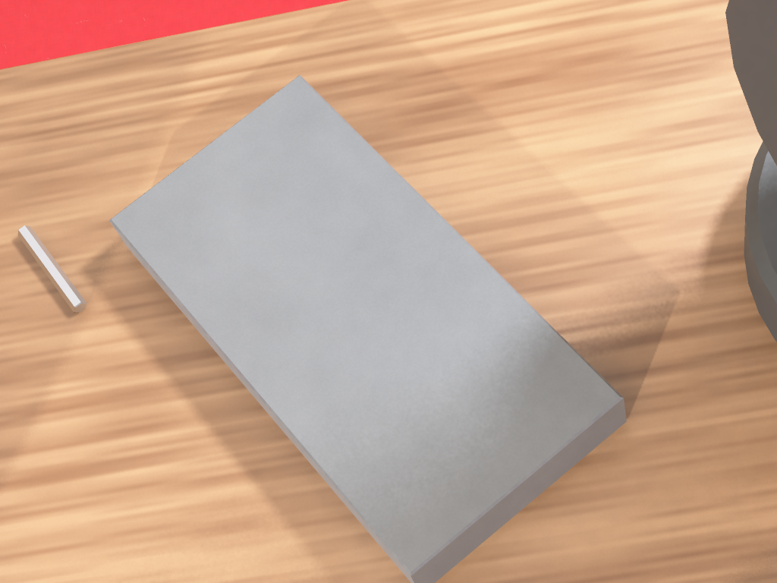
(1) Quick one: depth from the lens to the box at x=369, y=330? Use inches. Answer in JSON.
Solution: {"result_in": 21.9}
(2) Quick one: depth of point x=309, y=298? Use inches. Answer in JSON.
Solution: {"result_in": 22.3}
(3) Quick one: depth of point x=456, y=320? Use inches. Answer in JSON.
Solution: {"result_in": 21.8}
